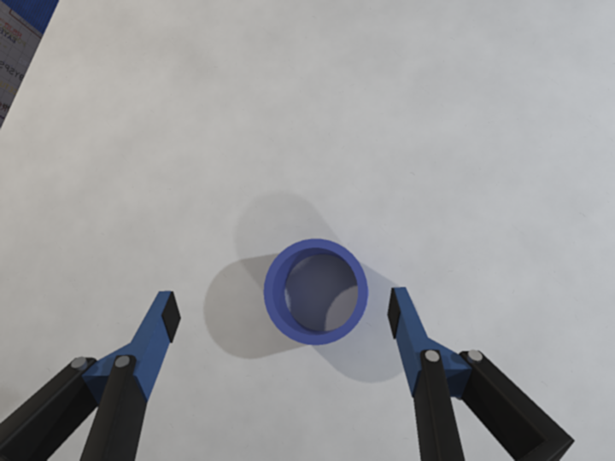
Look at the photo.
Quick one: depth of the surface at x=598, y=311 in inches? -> about 12.8 inches
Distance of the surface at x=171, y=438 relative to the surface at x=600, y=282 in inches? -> about 16.9 inches
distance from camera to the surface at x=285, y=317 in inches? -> about 13.4 inches
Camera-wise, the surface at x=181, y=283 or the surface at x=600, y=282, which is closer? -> the surface at x=600, y=282
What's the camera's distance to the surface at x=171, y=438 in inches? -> about 14.5 inches
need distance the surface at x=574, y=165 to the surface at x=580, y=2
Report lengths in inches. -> about 7.0 inches
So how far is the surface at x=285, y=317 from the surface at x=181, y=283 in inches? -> about 5.1 inches
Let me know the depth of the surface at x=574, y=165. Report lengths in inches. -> about 13.8 inches
